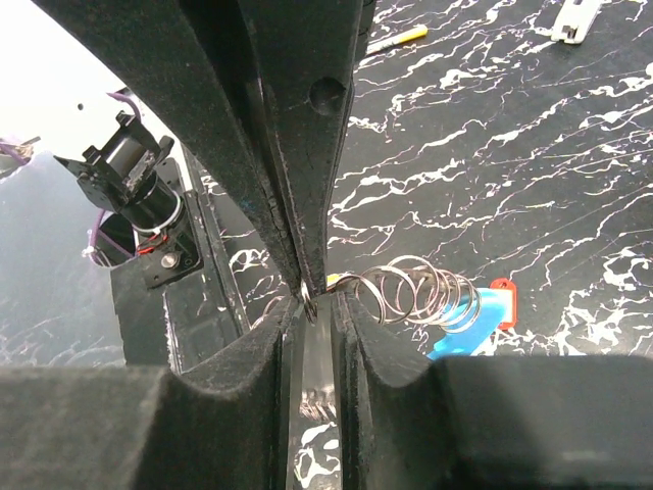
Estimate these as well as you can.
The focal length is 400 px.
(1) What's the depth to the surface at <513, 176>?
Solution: 41.9 cm from the camera.
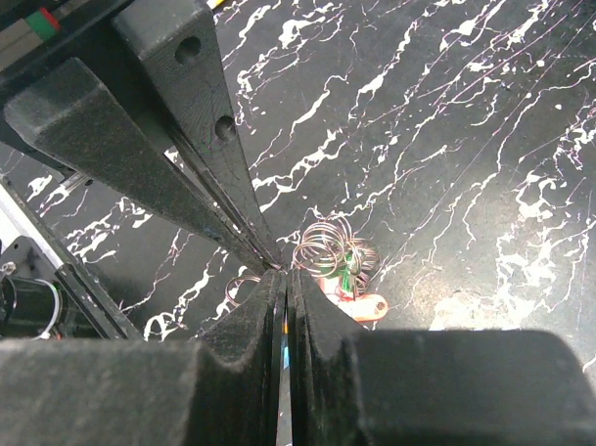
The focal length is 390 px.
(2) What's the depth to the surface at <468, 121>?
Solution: 35.9 cm from the camera.
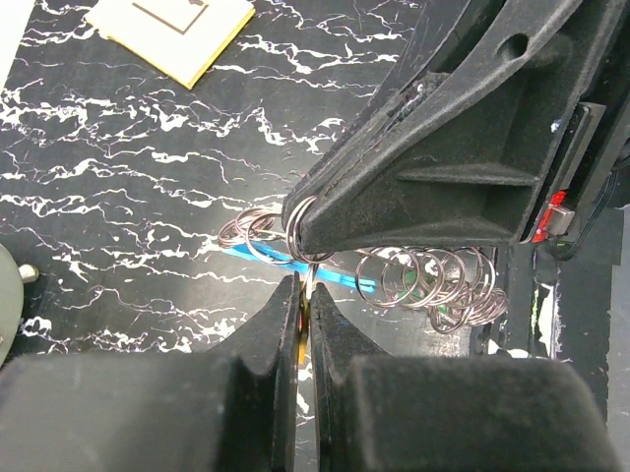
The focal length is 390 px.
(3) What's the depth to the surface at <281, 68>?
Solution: 51.9 cm from the camera.
